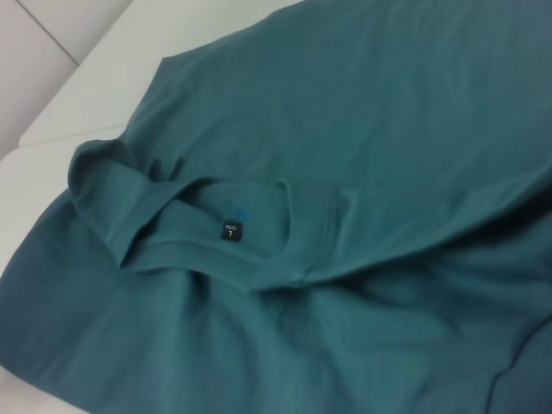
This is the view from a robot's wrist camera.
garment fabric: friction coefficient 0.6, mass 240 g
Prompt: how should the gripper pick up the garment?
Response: Pinch a raised fold of the collar gently and lift slowly so the fabric doesn't snag or slip.

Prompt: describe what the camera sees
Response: A rumpled teal collared garment with a small dark tag inside the neck lies on a white surface.

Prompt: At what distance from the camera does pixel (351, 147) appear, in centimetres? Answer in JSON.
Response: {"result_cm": 40}

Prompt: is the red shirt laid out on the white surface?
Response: There's a garment on the white surface, but it's teal, not red.

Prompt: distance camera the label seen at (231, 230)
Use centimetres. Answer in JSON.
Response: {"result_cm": 40}

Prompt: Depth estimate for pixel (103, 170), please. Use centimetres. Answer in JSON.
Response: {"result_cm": 52}

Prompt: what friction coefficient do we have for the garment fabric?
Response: The garment fabric's friction coefficient is given as 0.6.

